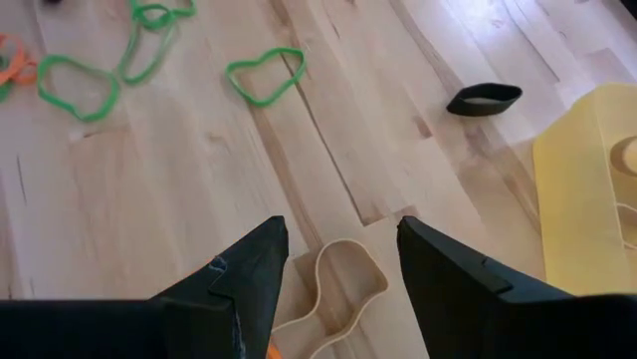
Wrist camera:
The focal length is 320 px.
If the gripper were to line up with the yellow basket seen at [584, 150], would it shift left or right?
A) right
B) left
A
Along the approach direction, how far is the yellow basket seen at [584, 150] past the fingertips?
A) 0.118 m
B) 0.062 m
A
